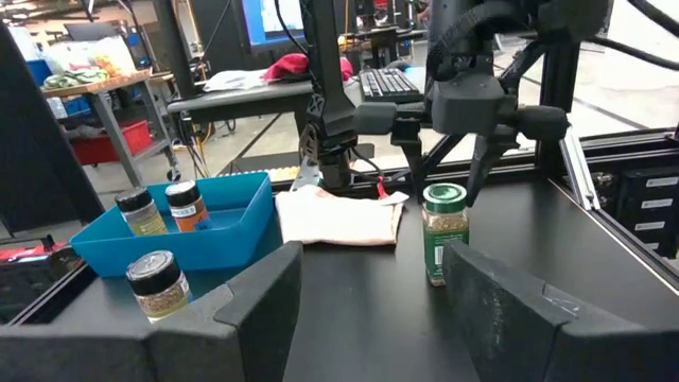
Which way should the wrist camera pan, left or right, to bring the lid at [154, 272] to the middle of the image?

Left.

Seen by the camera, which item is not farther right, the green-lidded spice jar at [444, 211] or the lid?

The lid.

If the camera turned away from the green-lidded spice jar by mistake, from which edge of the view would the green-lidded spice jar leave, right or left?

Right.

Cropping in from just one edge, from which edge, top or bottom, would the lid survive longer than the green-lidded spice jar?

Top.

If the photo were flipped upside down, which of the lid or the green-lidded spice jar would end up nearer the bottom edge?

The green-lidded spice jar.

